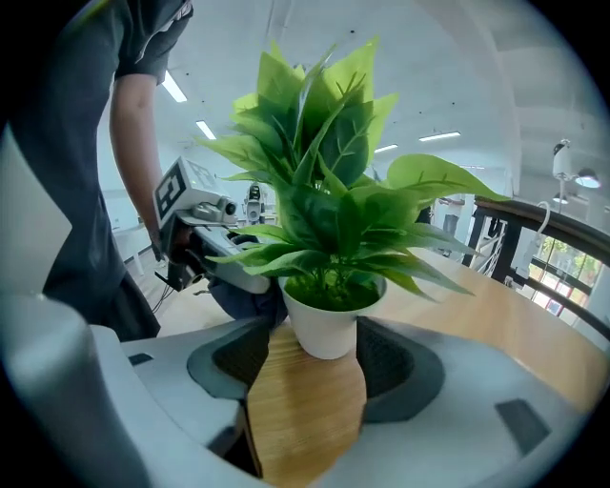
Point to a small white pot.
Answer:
(329, 322)

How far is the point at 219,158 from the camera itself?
12.846ft

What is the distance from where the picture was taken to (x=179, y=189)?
0.129m

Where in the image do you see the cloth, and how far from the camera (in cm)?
(242, 296), 14.4 cm

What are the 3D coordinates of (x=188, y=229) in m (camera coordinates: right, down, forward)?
(-0.141, -0.021, 0.140)

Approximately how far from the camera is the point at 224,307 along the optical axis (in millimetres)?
144

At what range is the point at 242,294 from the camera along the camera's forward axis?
14.3 cm

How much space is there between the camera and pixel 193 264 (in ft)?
0.506

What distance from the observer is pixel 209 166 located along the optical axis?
3.911 metres

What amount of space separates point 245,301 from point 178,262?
0.101 metres

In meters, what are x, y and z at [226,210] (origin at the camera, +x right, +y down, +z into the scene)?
(-0.124, -0.056, 0.199)

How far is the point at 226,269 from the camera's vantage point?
13.3cm

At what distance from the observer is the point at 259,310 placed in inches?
5.71
